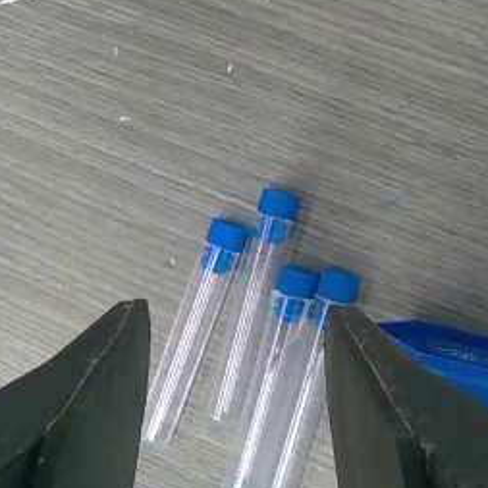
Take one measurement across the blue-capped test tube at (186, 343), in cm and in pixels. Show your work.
Physical size: about 8.6 cm
Opposite edges: (148, 446), (232, 223)
Apparent size = sqrt((232 - 148)^2 + (446 - 223)^2) = 238 px
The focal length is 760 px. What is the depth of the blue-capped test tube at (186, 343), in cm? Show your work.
Depth = focal length * physical size / apparent size = 760 * 8.6 / 238 = 27.5 cm
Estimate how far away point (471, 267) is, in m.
0.247
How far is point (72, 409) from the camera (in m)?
0.090
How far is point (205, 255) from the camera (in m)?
0.258
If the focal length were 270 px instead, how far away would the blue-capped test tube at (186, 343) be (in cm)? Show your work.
Depth = focal length * physical size / apparent size = 270 * 8.6 / 238 = 9.8 cm
